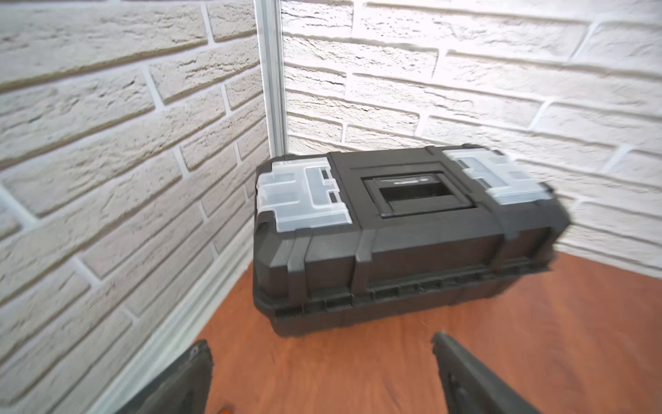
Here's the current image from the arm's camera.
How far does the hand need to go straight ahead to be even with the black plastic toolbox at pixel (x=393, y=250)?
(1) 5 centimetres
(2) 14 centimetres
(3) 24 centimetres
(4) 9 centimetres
2

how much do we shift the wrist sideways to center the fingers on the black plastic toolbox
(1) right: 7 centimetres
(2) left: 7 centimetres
1

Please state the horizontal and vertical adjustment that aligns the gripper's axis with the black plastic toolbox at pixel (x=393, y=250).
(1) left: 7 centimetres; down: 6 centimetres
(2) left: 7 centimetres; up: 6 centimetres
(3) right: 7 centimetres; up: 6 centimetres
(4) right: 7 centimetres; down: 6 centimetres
4

